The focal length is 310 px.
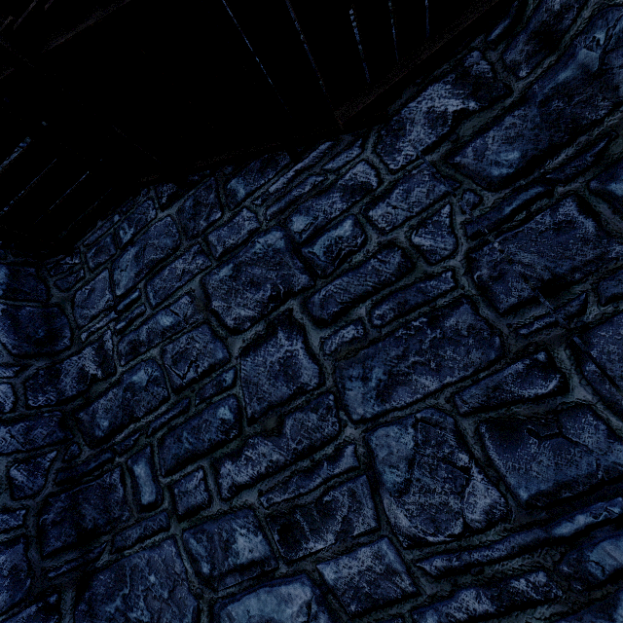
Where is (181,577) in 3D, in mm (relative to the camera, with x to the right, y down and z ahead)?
(-1144, 2344, 2742)

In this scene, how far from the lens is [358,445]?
2387 mm

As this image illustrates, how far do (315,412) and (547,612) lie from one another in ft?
5.86

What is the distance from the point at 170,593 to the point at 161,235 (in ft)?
11.8

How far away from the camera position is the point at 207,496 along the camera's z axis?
2799mm

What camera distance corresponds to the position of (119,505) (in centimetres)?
317

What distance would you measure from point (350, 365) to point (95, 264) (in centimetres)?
369

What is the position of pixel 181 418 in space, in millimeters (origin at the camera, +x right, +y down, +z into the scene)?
(-1286, 1055, 3082)

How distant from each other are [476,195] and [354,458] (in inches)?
87.8

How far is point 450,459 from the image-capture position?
2.14 meters

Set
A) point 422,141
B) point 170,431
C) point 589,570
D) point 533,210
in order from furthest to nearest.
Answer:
point 170,431, point 422,141, point 533,210, point 589,570

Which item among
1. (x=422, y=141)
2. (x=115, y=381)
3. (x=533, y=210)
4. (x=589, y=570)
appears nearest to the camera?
(x=589, y=570)

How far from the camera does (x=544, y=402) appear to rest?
2.00 metres

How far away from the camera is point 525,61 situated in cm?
241

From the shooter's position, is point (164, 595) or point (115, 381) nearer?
point (164, 595)

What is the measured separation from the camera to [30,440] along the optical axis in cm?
331

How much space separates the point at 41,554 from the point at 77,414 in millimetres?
1295

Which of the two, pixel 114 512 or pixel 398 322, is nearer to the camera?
pixel 398 322

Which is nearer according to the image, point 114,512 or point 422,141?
point 422,141

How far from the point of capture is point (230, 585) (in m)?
2.56

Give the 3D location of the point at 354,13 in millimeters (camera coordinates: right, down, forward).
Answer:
(300, -2069, 2160)

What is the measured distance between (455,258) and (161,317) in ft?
9.86

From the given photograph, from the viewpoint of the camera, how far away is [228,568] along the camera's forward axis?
2594 mm
